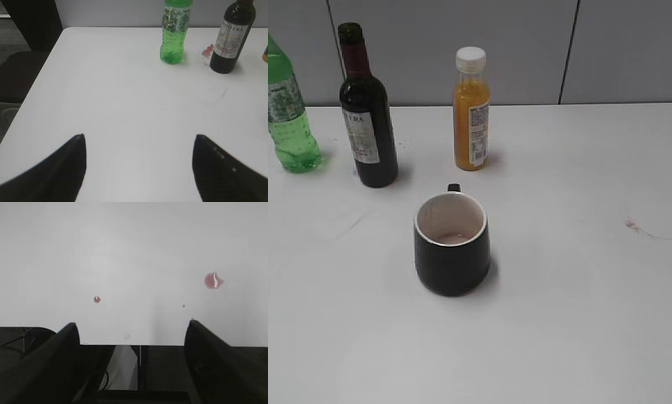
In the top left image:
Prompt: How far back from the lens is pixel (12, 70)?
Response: Its depth is about 87.8 centimeters.

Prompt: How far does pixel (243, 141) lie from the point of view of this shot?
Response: Pixel (243, 141) sits about 37.1 centimeters away.

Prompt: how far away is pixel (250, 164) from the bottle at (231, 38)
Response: 24.5 centimeters or so.

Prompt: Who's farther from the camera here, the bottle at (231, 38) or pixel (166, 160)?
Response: The more distant is the bottle at (231, 38).

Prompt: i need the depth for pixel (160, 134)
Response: That's 38.8 centimeters.

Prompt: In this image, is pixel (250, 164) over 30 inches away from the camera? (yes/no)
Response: No.

